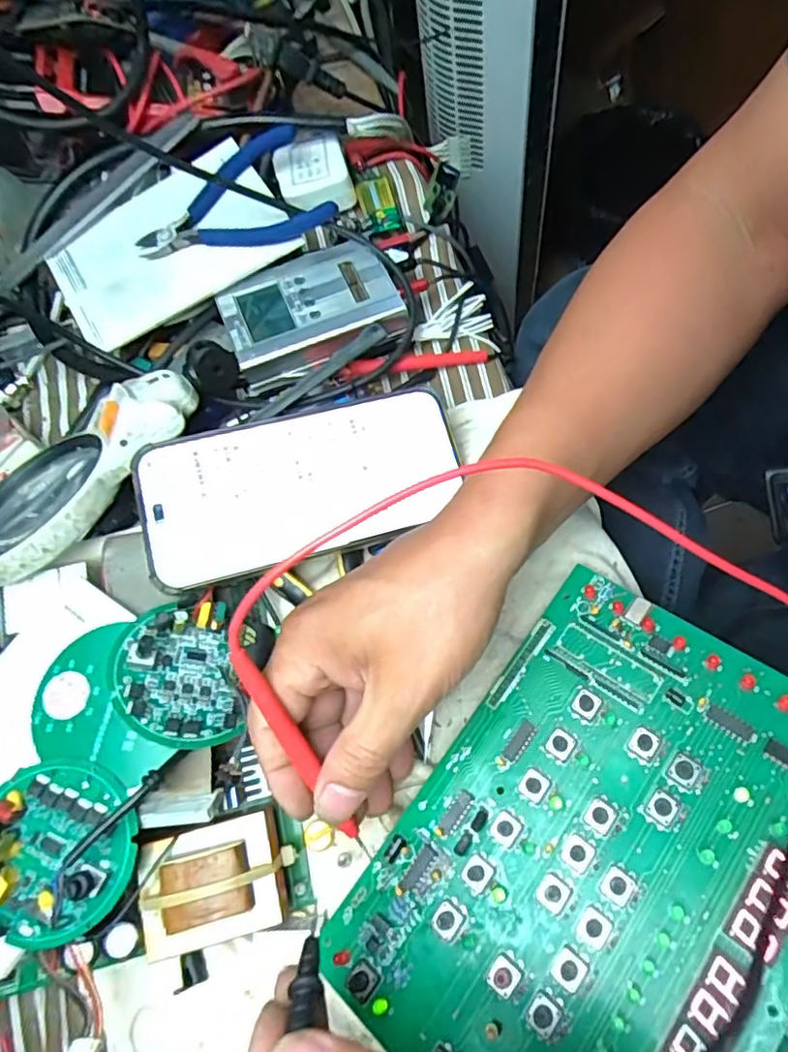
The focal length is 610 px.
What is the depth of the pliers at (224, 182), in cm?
37.6
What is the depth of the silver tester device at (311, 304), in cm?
38.3
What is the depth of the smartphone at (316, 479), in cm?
31.7
